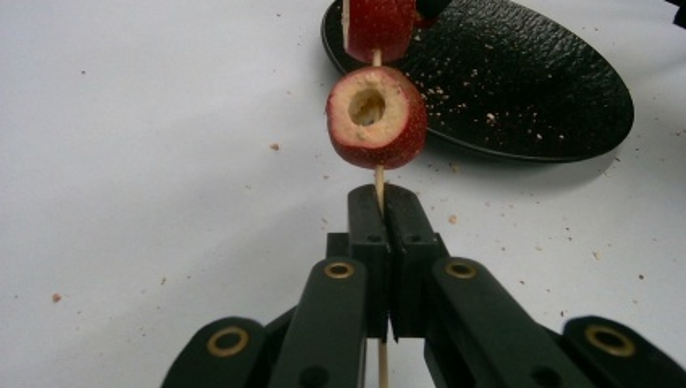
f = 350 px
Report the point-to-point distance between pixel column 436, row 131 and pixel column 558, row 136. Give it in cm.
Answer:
Approximately 8.2 centimetres.
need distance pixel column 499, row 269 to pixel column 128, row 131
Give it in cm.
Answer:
Approximately 19.1 centimetres.
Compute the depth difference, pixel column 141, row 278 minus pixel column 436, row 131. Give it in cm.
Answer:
Approximately -4.2 centimetres.
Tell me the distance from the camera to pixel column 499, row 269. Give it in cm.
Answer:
Approximately 15.7 centimetres.
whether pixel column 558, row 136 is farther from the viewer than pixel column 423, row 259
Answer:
Yes.
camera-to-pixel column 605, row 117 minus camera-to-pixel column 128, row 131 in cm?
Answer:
Approximately 3.9 centimetres.
